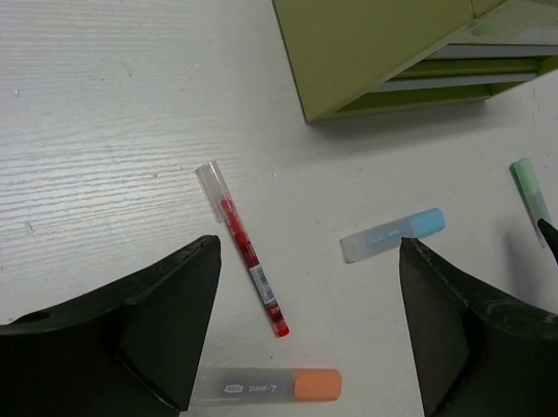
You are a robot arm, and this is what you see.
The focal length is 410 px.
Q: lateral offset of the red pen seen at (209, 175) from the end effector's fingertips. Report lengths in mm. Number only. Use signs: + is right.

-78

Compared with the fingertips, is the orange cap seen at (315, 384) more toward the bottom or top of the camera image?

bottom

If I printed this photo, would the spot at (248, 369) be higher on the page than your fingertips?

no

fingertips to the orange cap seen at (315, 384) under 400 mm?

yes

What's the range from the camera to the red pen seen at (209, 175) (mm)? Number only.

298

